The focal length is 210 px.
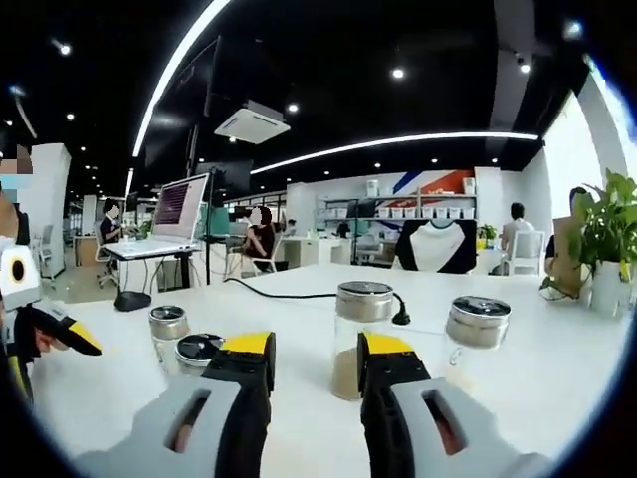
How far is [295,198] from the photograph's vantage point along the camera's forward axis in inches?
225.44

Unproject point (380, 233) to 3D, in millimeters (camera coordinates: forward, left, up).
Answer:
(5026, -1581, 130)

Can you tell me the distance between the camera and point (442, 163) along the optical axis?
4207 mm

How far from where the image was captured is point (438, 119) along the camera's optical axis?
2.811 m

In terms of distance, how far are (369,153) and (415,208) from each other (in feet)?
5.629

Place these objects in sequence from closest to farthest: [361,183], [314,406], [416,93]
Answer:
[314,406]
[416,93]
[361,183]

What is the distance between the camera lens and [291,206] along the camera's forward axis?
566.3 cm

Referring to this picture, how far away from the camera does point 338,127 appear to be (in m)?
3.643

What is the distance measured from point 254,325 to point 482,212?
4.890 meters

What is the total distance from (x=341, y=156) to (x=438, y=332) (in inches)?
206.07

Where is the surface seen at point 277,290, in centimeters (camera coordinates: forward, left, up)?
(58.6, 11.3, -14.8)

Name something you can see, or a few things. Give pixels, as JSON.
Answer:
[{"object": "black cable", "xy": [299, 295]}, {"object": "potted plant", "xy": [602, 239]}, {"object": "white table", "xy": [557, 379]}]

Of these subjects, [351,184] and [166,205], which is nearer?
[166,205]

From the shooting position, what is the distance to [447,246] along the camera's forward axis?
2.872ft

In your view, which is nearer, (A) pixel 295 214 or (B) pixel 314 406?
(B) pixel 314 406

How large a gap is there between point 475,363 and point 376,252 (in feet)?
13.321

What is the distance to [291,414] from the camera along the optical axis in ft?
0.483

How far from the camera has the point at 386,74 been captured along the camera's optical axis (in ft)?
6.651
